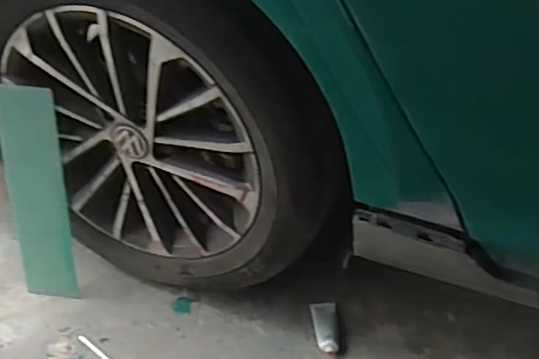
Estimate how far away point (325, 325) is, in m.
0.996
